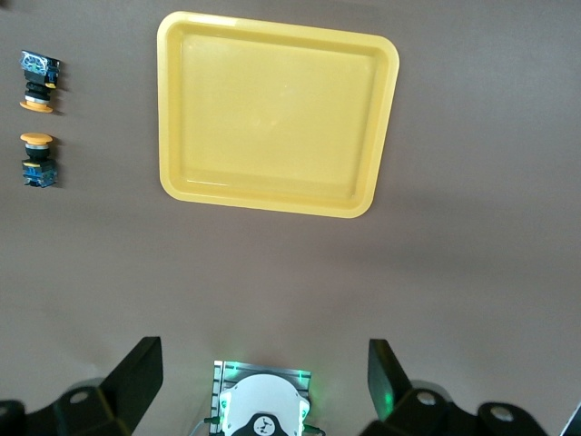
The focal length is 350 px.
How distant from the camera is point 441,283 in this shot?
24.92 inches

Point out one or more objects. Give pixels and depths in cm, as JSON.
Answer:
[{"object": "yellow tray", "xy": [278, 113], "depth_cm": 53.3}]

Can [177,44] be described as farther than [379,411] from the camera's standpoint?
Yes

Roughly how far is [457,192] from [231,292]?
0.429m

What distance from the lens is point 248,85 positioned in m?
0.519

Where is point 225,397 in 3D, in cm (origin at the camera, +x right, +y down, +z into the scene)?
(-13.5, 35.8, 70.3)

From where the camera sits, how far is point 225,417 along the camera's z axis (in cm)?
66.1

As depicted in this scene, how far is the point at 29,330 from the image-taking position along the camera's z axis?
678mm

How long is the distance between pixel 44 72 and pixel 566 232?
0.853 meters

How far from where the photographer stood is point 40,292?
648mm

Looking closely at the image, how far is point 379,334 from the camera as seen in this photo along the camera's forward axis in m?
0.673

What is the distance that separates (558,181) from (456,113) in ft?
0.696

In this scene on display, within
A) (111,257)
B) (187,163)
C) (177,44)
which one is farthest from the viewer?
(111,257)

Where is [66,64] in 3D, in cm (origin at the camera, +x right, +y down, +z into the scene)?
(-33.3, -22.9, 51.2)

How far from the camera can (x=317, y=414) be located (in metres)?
0.748

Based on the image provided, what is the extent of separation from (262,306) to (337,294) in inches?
5.49

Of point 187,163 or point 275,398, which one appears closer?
point 187,163

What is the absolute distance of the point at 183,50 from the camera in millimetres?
503
